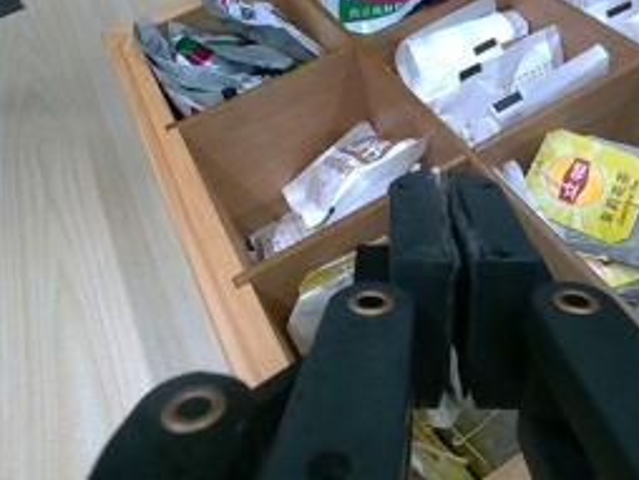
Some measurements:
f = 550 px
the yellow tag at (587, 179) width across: 3.1 cm
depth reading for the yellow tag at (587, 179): 15.7 cm
